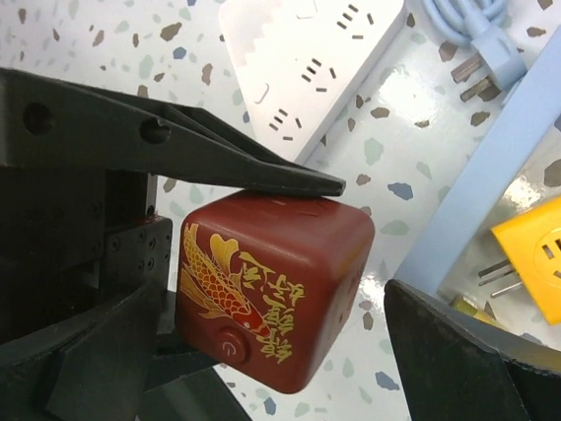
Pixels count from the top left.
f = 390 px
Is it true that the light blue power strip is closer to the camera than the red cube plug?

No

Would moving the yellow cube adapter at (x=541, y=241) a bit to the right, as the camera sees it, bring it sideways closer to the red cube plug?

No

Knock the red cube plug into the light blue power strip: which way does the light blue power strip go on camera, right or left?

Right

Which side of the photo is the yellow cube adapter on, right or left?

Right

